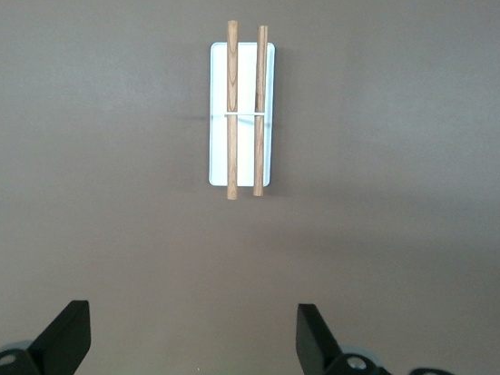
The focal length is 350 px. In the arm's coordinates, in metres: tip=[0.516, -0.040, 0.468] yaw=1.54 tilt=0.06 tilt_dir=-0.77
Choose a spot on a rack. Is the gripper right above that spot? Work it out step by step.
Rack: pixel (247, 151)
Where the gripper would land: (221, 190)
Error right in the picture ~ 0.045 m
Error up in the picture ~ 0.070 m
Picture right, in the arm's axes = (cos(yaw), sin(yaw)) = (cos(1.54), sin(1.54)) = (0.031, 1.000)
Picture up, in the arm's axes = (-sin(yaw), cos(yaw)) = (-1.000, 0.031)
Move = error right * picture right + error up * picture up = 0.045 * (0.031, 1.000) + 0.070 * (-1.000, 0.031) = (-0.069, 0.047) m
Target = tip + move = (0.516, -0.040) + (-0.069, 0.047) = (0.447, 0.007) m
Length of the move = sqrt((-0.069)**2 + 0.047**2) = 0.083 m
Lined up (within 0.02 m)? 0.083 >= 0.02, so no
